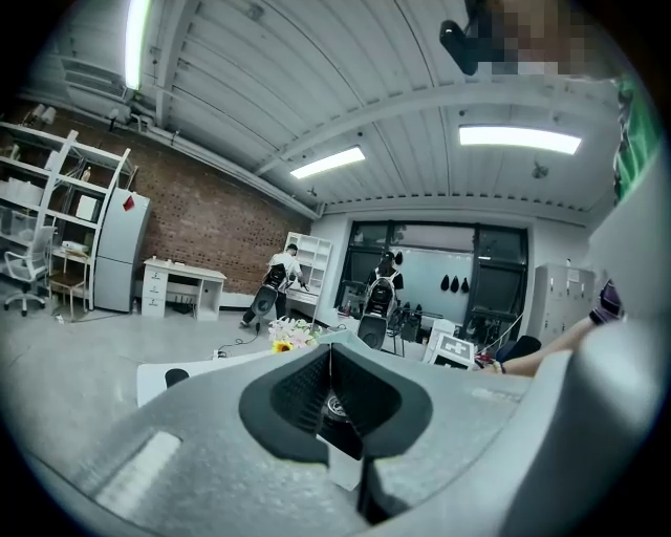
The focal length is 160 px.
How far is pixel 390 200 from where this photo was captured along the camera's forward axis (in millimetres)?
2960

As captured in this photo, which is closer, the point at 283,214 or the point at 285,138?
the point at 285,138

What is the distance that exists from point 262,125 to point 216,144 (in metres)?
1.158

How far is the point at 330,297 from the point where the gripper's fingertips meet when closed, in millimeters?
3483

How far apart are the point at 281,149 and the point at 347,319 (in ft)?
10.862

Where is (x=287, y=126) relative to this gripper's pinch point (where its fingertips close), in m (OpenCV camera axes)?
(-0.606, -1.908, 1.548)

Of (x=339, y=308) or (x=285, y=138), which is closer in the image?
(x=285, y=138)

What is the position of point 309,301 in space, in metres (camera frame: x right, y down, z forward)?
(-0.417, 0.639, 2.798)

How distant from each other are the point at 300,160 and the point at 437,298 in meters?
3.409

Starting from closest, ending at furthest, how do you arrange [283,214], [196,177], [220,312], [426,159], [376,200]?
1. [426,159]
2. [196,177]
3. [220,312]
4. [376,200]
5. [283,214]

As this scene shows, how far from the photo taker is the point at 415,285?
9.305ft

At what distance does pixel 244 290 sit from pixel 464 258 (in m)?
4.318

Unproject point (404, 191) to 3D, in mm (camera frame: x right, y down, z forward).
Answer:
(1307, -1375, 2618)

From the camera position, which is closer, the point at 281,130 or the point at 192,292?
the point at 281,130

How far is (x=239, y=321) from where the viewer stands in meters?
2.516

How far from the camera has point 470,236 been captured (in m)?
2.353

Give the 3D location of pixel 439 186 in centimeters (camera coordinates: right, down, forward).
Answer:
(174.4, -130.8, 214.6)

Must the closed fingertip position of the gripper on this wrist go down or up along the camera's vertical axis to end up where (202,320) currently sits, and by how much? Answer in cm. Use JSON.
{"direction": "down", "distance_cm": 81.2}

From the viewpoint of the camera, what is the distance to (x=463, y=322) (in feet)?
7.199

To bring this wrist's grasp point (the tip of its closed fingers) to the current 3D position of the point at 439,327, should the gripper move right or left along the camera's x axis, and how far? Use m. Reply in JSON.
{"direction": "right", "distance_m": 1.453}

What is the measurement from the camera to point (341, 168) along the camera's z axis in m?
2.422

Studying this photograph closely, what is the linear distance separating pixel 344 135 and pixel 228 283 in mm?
3178

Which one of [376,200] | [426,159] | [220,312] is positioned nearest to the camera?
[426,159]

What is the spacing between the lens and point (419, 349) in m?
2.190

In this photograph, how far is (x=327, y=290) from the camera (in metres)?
3.581

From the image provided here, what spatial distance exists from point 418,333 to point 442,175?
261.3 centimetres

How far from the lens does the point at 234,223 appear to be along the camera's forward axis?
271.6 centimetres
